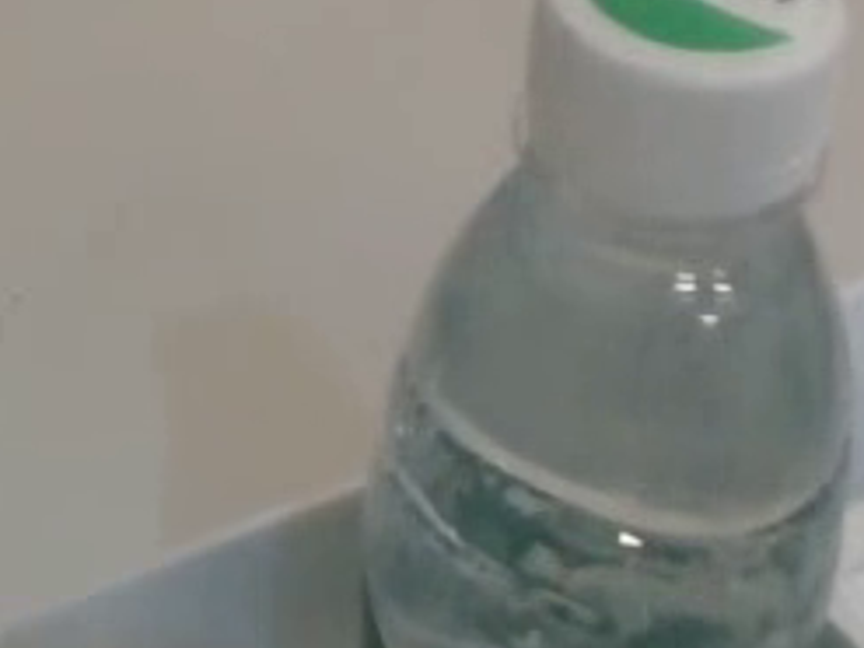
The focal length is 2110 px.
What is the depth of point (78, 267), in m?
0.469
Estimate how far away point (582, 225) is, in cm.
22.7
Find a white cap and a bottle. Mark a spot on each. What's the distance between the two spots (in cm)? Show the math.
White cap: pixel (683, 29), depth ~ 21.1 cm
Bottle: pixel (613, 464), depth ~ 23.8 cm
Gap in the image plane ~ 4.3 cm
Depth gap = 23.8 - 21.1 = 2.7 cm
Total distance = sqrt(gap in the image plane**2 + depth gap**2) = sqrt(4.3**2 + 2.7**2) = 5.1 cm
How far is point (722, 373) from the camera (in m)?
0.237
